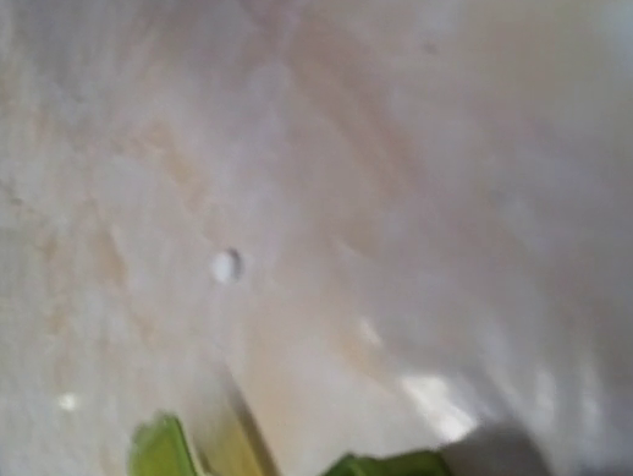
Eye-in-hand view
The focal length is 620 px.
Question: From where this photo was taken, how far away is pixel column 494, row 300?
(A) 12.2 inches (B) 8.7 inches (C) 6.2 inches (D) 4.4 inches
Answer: D

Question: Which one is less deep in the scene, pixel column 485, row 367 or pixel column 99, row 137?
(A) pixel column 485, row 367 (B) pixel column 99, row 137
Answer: A

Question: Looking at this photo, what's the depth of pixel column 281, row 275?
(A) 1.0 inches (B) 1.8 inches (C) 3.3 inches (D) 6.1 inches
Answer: D

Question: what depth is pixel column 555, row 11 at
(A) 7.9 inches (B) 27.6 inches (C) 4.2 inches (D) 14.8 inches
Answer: C

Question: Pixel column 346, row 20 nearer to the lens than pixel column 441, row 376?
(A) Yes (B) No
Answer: B

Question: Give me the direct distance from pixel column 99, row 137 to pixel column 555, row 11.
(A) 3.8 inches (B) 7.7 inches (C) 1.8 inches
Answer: B

